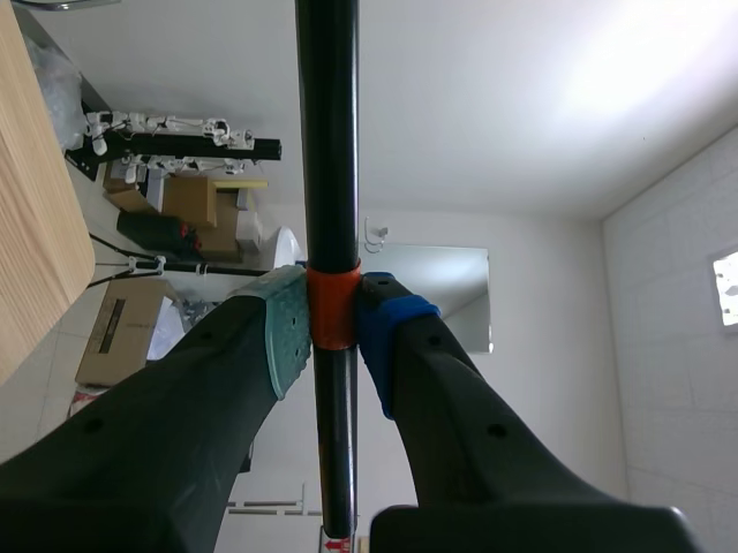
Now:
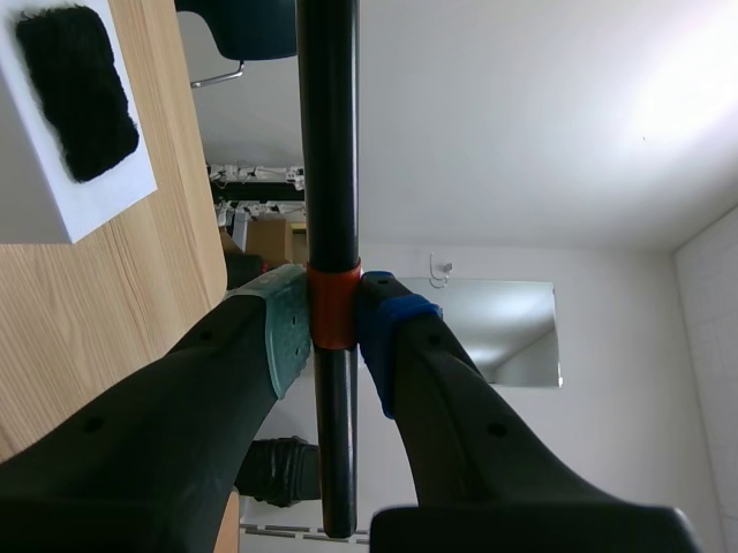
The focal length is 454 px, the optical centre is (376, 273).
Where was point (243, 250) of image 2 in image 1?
[160, 211]
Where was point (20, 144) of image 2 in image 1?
out of view
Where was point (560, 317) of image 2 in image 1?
[493, 282]
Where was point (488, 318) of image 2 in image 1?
[422, 282]
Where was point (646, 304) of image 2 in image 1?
[574, 271]
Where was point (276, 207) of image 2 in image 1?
[194, 164]
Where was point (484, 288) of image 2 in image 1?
[420, 253]
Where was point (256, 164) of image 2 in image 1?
[167, 113]
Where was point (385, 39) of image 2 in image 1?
out of view
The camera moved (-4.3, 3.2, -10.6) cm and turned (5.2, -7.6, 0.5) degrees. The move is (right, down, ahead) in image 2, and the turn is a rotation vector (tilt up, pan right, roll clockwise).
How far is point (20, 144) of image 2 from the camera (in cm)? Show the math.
In image 1: out of view, so can't triangulate
Depth by eye: about 25.4 cm
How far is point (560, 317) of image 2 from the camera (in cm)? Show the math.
In image 1: (493, 282)
Lens distortion: small
Corrected for the turn = (493, 282) rotated by (-5.2, 7.6, -0.5) degrees = (561, 323)
Parallax in y = 323 - 317 = 6 px, too small to triangulate
Depth by eye: about 267.3 cm
